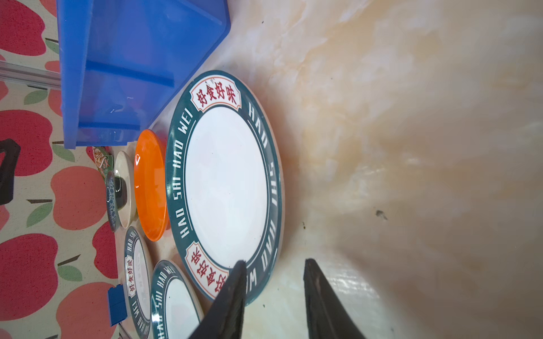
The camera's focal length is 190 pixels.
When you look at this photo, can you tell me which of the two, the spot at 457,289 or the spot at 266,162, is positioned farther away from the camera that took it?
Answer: The spot at 266,162.
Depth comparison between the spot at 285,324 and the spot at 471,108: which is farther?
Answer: The spot at 285,324.
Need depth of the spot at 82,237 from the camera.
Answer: Approximately 583mm.
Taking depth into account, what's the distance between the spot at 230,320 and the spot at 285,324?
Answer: Approximately 89mm.
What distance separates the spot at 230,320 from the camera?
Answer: Approximately 65mm.
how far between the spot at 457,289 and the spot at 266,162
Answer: Approximately 98mm.
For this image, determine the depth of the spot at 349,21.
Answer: Approximately 97mm.
